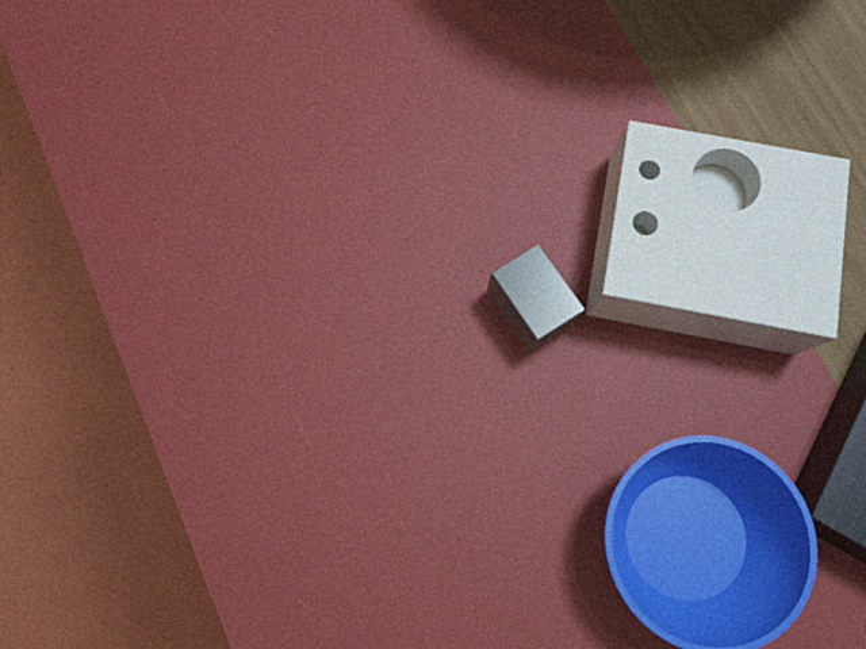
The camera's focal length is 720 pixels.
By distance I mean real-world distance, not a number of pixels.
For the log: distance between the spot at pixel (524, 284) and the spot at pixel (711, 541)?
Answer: 138 mm
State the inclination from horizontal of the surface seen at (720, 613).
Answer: 58°
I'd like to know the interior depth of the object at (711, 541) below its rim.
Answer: 29 mm
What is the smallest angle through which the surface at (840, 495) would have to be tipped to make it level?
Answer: 0°
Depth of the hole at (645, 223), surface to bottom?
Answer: 15 mm
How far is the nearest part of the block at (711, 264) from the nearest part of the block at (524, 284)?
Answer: 7 mm
